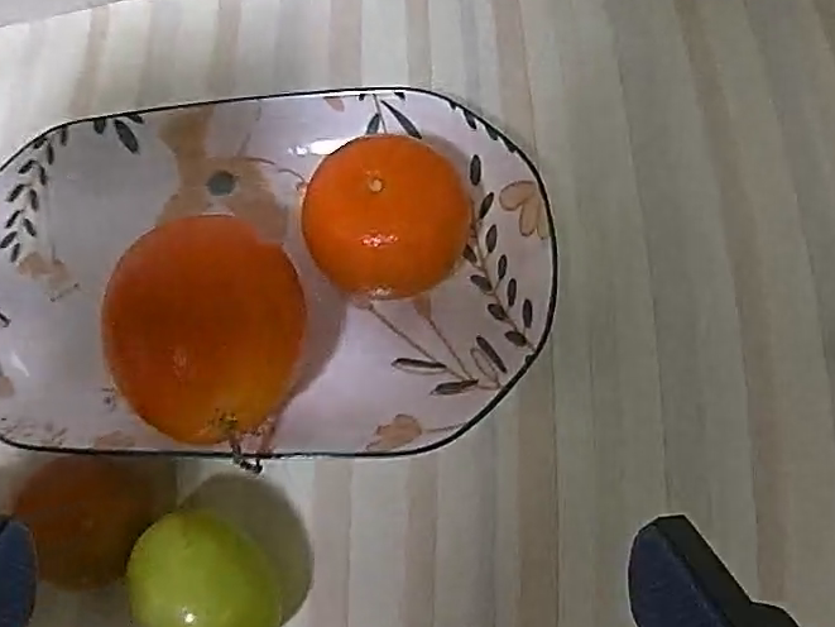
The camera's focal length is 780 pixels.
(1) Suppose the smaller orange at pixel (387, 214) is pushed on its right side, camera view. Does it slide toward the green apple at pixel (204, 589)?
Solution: Yes
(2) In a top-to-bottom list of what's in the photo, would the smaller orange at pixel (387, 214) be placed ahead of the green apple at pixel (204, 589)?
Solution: Yes
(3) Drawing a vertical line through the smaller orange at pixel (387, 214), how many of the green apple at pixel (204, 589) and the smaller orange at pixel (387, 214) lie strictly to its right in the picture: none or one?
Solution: None
